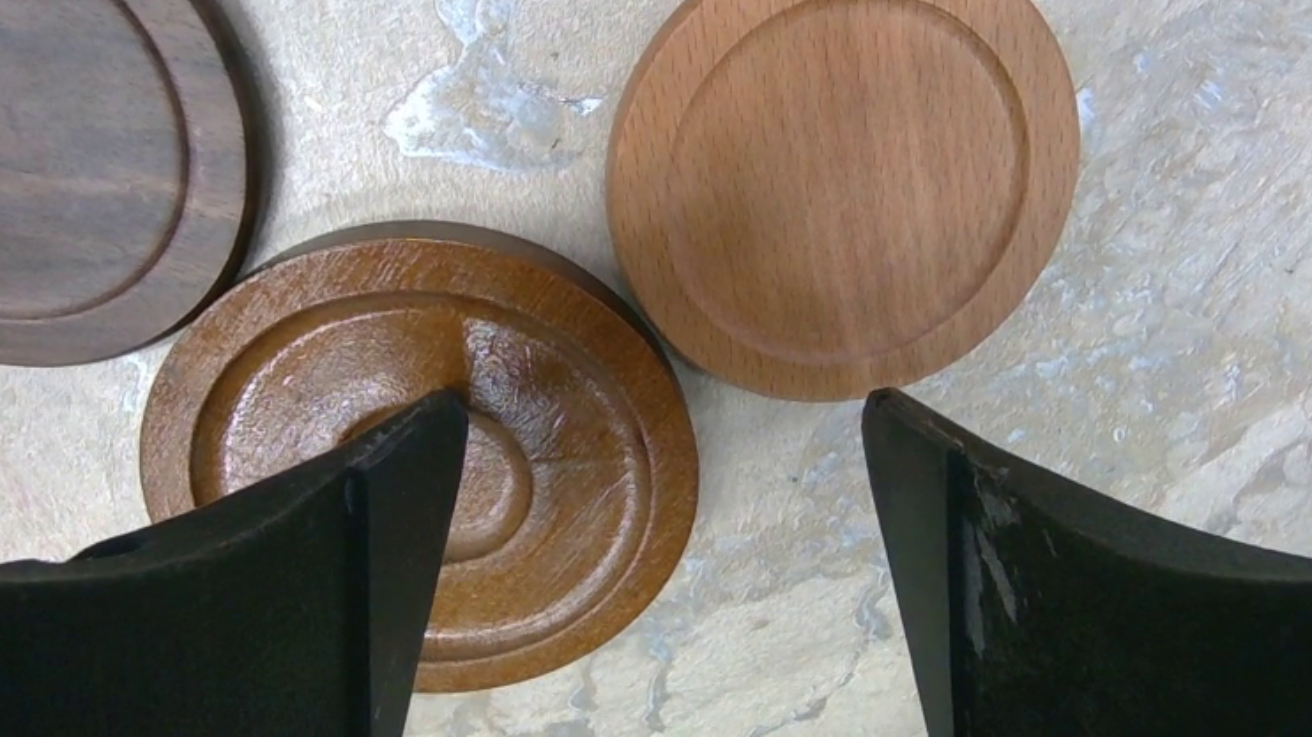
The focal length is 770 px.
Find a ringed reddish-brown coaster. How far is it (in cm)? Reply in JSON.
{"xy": [842, 170], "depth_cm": 14.3}
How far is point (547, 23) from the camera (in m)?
0.13
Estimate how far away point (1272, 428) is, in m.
0.19
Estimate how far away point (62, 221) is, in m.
0.13
